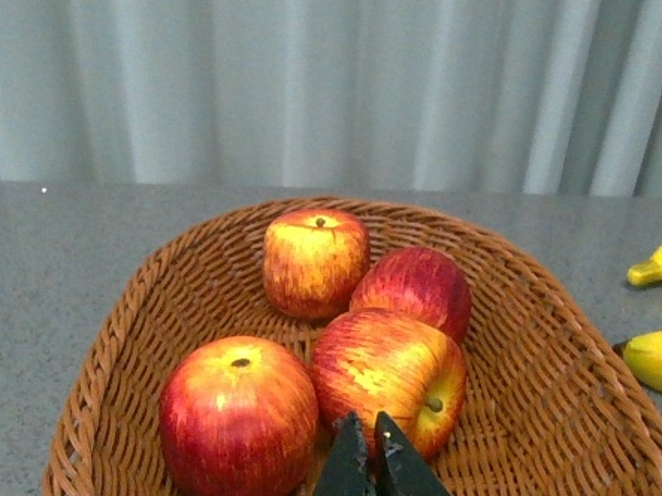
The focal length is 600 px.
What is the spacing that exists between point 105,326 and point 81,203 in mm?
350

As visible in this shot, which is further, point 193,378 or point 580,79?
point 580,79

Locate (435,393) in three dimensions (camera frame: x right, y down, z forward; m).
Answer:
(0.046, 0.064, 0.261)

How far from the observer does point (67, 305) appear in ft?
1.365

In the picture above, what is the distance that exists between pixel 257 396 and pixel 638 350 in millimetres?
244

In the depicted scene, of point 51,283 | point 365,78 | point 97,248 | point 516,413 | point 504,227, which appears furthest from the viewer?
point 365,78

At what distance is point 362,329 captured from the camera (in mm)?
265

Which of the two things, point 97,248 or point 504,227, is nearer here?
point 97,248

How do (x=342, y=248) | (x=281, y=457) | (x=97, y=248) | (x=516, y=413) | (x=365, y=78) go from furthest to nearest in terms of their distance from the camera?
(x=365, y=78) > (x=97, y=248) > (x=342, y=248) > (x=516, y=413) > (x=281, y=457)

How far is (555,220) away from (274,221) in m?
0.333

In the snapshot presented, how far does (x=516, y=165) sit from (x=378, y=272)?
39.5cm

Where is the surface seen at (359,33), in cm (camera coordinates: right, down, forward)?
(2.7, -21.1, 61.1)

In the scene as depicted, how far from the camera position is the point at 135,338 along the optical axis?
28.6 cm

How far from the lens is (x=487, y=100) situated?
25.20 inches

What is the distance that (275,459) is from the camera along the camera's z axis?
0.228 metres

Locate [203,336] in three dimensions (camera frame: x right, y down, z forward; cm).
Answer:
(-7.6, 5.3, 35.1)

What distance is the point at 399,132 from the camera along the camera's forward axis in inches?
25.65

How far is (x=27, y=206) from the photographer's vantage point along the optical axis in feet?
1.892

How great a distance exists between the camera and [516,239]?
550 mm

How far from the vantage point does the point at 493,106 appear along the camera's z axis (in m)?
0.646

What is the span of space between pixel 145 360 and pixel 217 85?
415 millimetres

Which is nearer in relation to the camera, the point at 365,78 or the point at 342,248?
the point at 342,248

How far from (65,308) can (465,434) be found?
28.5cm
